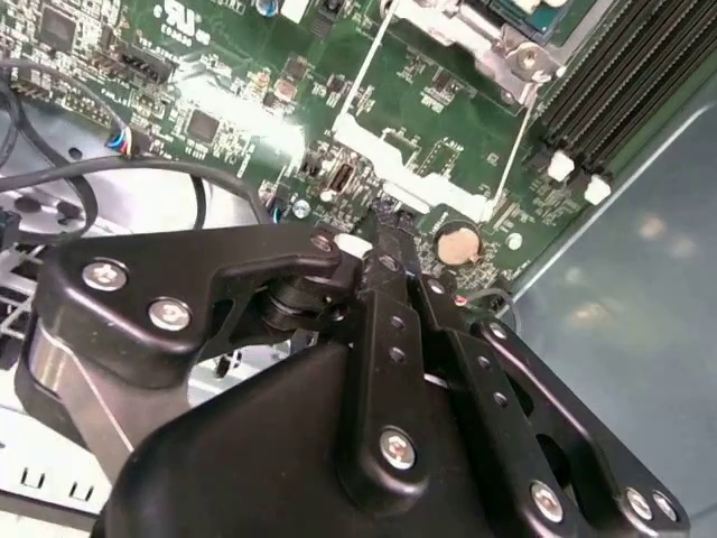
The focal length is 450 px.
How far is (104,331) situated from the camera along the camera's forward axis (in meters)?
0.064

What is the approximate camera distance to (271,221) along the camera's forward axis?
0.175 metres

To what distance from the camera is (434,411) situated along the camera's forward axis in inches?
3.36

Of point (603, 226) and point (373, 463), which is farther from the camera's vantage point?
point (603, 226)

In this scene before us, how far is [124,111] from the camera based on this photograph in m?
0.177

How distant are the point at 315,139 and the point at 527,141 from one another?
0.287ft

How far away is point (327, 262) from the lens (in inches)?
4.27

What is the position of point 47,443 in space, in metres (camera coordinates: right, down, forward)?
(-0.116, 0.066, 0.166)

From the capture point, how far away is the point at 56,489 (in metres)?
0.179

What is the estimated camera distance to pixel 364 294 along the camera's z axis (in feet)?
0.341

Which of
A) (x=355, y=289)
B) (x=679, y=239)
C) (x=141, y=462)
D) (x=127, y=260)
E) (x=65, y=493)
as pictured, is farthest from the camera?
(x=65, y=493)

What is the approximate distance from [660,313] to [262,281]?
0.134 m

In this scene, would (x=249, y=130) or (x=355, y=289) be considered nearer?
(x=355, y=289)

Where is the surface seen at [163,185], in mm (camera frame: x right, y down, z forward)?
(-91, -38, 209)

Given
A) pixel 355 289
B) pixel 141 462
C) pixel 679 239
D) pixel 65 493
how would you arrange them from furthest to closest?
pixel 65 493 → pixel 679 239 → pixel 355 289 → pixel 141 462

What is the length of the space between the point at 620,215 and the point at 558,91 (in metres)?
0.058

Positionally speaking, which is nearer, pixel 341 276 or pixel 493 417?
pixel 493 417

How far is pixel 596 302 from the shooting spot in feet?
0.575

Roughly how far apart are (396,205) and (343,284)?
96 millimetres

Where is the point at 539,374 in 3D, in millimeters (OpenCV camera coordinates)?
(45, 26, 108)

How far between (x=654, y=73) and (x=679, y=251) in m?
0.070

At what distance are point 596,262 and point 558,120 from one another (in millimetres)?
61

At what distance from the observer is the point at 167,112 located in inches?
6.99
